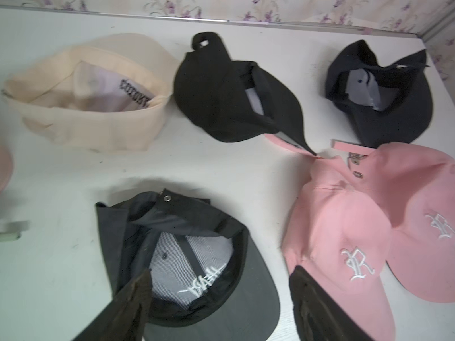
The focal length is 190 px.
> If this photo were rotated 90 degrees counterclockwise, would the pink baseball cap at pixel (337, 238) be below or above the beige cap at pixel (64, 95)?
above
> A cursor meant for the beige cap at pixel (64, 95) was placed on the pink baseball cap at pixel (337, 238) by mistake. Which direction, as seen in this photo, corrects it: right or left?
left
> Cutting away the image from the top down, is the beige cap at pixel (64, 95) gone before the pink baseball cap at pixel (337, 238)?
yes
